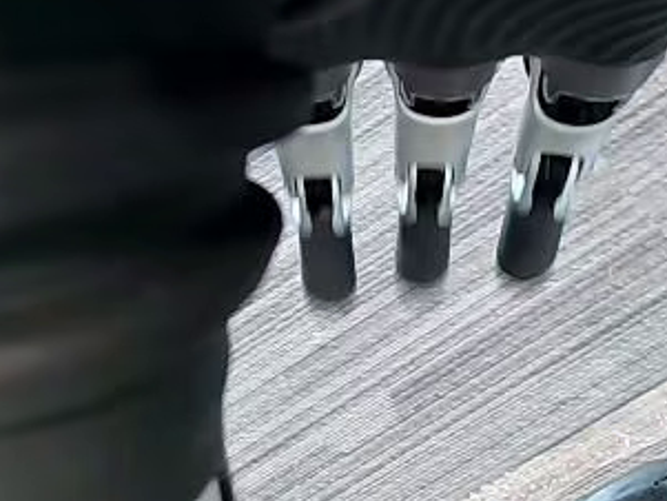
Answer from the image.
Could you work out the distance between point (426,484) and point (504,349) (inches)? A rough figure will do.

It comes to 5 in.

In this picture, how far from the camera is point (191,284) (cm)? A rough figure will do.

Depth: 6 cm.

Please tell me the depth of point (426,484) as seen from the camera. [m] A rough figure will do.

About 0.57 m.

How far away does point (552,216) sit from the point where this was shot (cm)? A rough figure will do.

Roughly 16 cm from the viewpoint.

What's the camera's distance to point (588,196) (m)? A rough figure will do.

About 0.58 m from the camera.

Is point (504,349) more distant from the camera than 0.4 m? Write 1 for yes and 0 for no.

1

